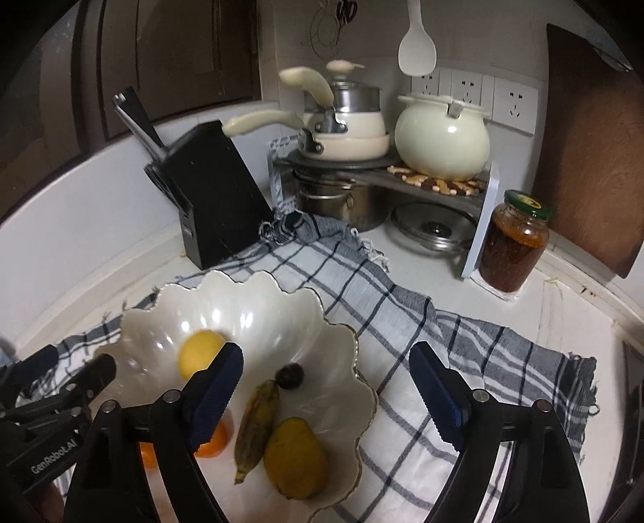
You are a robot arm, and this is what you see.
**I'm checking: point (306, 215) further than 900 mm from the camera?
1. No
2. Yes**
1

**Can you tell me which is farther away, point (386, 214) or point (371, 171)?
1. point (386, 214)
2. point (371, 171)**
1

**Is the camera more than 100 mm away from point (487, 370)?
1. No
2. Yes**
2

